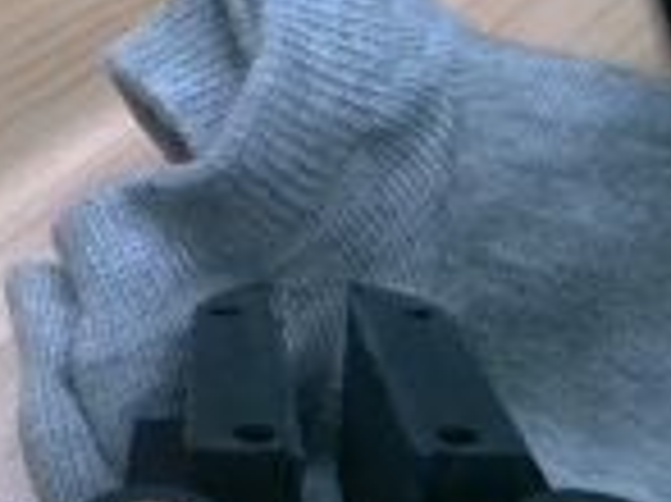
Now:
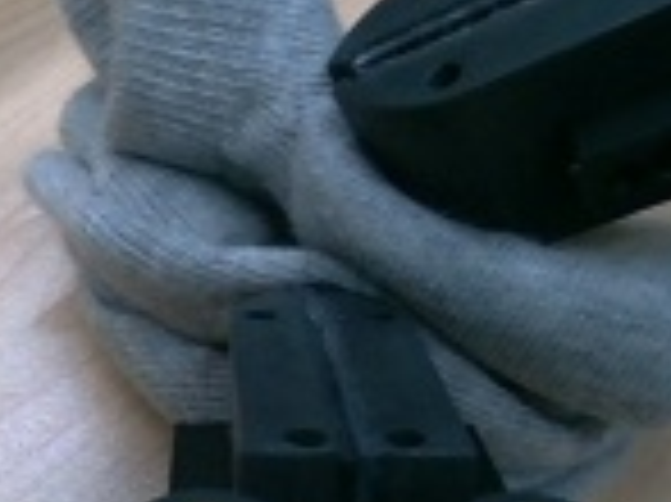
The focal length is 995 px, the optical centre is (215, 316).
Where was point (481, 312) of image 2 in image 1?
moved
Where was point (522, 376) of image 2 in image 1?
moved
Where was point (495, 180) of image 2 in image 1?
moved
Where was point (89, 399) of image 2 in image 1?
hidden
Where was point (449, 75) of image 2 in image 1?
moved
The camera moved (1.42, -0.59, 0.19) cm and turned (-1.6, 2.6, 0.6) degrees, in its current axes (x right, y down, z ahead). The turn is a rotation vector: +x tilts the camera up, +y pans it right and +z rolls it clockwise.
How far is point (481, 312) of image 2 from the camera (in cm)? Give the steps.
Match in image 1: it moved, so can't triangulate
Depth by eye ≈ 9.1 cm
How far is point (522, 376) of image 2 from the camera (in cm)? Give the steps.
Match in image 1: it moved, so can't triangulate
Depth by eye ≈ 8.9 cm
